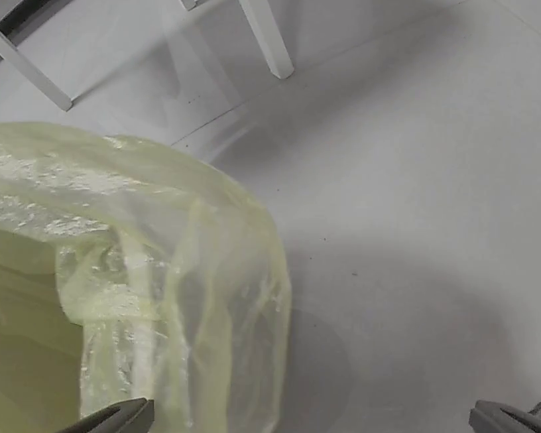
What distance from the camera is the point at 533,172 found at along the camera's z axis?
0.993ft

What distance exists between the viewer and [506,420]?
0.070 meters

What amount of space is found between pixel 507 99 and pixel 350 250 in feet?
0.886

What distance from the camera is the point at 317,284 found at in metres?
0.336

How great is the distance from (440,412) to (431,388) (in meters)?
0.023

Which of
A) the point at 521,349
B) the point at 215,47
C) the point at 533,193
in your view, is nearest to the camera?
the point at 521,349

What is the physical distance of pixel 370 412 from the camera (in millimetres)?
268

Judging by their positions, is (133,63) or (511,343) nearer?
(511,343)

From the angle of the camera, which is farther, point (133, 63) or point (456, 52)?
point (133, 63)

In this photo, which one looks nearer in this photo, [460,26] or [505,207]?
[505,207]

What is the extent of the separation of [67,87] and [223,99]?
485 millimetres

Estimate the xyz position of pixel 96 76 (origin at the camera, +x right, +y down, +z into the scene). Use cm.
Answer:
(-38.2, -30.5, 69.4)

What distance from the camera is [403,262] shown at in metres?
0.315

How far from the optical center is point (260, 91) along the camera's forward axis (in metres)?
0.483

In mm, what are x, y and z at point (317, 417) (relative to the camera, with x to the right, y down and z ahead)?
(40, 183, 282)

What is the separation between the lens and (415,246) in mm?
318

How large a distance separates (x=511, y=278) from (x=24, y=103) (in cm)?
109.0

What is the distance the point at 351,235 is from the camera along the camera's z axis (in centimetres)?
34.6

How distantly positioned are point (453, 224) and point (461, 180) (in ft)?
0.174

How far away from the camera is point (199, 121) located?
50.0cm

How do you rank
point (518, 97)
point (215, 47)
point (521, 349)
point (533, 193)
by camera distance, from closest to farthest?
point (521, 349) < point (533, 193) < point (518, 97) < point (215, 47)

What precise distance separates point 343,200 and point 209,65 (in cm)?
35.1

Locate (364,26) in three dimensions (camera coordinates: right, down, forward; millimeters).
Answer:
(137, -289, 476)
